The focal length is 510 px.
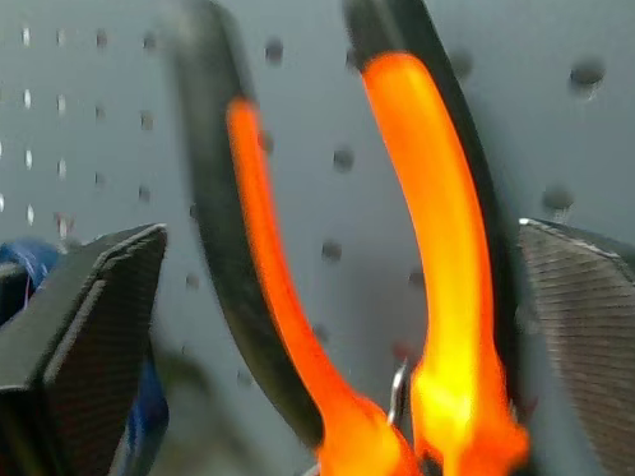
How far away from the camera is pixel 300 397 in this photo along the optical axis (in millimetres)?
98

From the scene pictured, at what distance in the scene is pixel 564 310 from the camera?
89mm

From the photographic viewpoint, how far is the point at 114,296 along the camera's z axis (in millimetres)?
74

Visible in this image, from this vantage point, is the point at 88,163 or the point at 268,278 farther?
the point at 88,163

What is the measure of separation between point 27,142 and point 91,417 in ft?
0.597

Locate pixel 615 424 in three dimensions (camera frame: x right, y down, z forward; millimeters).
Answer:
(43, 27, 76)

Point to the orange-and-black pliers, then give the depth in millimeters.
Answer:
(454,276), 112 millimeters

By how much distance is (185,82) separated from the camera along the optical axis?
88mm

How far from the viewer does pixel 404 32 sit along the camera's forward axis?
0.322 feet

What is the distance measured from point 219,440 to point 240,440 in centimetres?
1.0

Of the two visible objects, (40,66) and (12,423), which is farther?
(40,66)

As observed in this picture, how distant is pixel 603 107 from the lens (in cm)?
11.1

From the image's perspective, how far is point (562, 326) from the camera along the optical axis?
0.090 metres

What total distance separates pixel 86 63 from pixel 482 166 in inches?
5.86

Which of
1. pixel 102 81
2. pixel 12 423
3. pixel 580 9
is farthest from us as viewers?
pixel 102 81

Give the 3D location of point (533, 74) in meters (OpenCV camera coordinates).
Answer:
(0.049, -0.037, 0.116)

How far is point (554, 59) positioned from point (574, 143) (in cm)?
1.9

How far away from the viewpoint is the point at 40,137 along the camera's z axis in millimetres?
204
